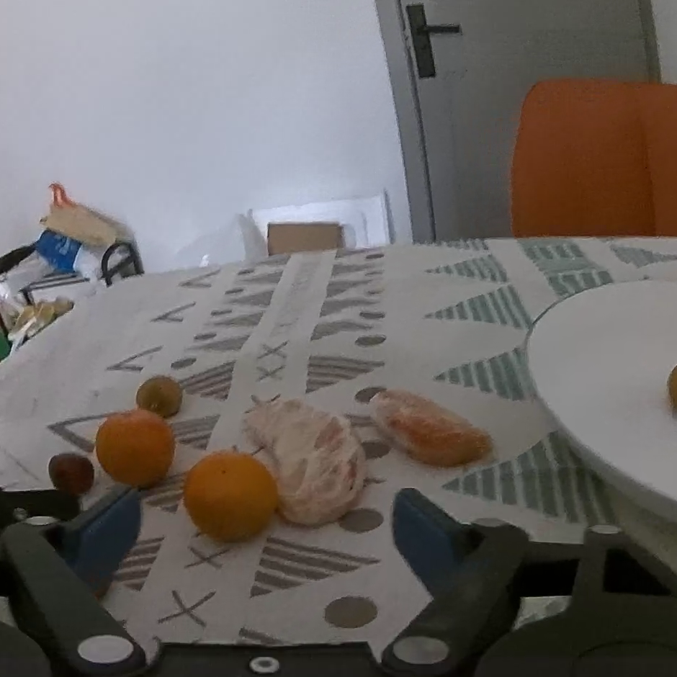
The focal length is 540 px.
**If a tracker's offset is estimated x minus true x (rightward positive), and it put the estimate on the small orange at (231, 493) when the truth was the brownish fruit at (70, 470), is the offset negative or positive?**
positive

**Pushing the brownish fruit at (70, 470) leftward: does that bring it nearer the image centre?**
no

